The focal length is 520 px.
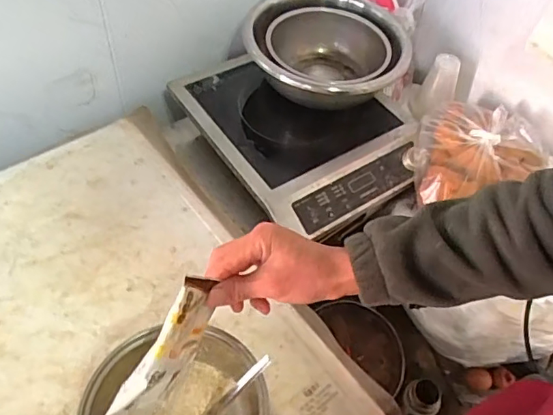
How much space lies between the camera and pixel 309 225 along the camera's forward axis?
0.835 m

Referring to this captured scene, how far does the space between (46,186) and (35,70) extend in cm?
21.5

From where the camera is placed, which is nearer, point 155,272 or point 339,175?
point 155,272

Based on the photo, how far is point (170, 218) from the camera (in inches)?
31.58

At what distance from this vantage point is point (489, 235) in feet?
1.533

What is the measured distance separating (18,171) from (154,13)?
35.7 cm

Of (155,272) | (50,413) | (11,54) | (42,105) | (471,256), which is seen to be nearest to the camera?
(471,256)

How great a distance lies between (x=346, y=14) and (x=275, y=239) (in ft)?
2.152

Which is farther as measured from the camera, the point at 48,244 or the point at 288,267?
the point at 48,244

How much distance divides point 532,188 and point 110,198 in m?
0.598

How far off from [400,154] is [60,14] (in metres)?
0.613

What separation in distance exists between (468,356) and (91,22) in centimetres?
82.5

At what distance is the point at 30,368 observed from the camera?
662 mm

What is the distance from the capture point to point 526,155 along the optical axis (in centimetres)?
89.1

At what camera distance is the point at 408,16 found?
0.990 metres

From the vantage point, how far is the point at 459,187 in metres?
0.854

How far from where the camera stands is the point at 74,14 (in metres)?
0.851

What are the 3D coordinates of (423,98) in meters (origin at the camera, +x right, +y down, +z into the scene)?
(0.316, -0.233, 1.087)

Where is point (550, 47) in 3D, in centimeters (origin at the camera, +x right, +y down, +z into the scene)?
(46.7, -27.2, 84.6)

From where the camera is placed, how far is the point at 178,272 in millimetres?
748

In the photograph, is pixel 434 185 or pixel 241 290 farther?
pixel 434 185

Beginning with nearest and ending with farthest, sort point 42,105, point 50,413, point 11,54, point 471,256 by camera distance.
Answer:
point 471,256, point 50,413, point 11,54, point 42,105

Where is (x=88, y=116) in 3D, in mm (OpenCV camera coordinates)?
(-355, -175, 1004)
